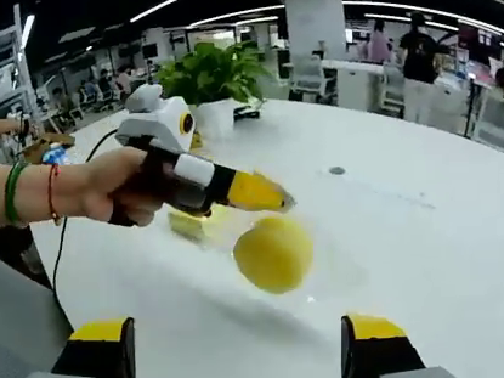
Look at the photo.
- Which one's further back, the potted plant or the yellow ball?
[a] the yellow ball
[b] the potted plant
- [b] the potted plant
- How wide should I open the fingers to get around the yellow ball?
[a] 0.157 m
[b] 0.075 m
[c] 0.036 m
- [b] 0.075 m
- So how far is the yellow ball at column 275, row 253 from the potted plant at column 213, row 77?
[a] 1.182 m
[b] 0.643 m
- [b] 0.643 m
